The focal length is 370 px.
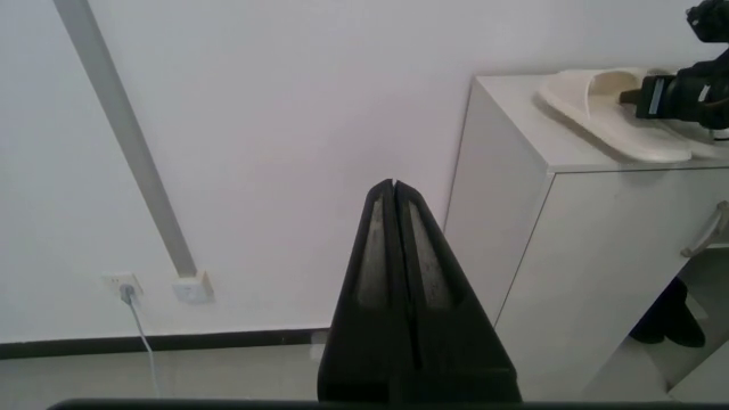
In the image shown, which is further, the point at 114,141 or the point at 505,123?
the point at 114,141

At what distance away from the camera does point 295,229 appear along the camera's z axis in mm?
855

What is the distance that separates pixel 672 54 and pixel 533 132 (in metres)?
0.421

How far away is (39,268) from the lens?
880 mm

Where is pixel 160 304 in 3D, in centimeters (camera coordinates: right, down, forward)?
(-54.1, 25.0, 99.2)

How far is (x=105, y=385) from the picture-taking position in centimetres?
105.0

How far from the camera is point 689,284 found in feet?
2.779

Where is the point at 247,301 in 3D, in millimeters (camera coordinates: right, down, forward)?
(-312, 244, 1007)

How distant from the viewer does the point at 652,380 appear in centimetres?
93.5

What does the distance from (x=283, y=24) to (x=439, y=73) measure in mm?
272

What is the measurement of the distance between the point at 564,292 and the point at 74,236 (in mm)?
980

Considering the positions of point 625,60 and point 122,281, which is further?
point 122,281

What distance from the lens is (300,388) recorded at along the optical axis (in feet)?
3.445

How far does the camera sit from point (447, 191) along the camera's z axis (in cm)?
81.5

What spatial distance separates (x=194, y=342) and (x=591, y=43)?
1.203m

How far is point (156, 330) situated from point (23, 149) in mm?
592

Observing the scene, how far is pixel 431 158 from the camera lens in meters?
0.761

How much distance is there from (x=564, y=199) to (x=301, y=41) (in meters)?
0.456

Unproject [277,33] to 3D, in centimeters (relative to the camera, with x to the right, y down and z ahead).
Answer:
(-13.7, -28.1, 59.2)

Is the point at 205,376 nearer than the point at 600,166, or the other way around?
the point at 600,166

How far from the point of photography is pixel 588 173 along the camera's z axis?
1.378 ft

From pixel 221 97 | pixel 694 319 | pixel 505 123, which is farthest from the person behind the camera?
pixel 694 319

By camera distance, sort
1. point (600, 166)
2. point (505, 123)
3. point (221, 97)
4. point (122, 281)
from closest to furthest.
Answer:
point (600, 166)
point (505, 123)
point (221, 97)
point (122, 281)
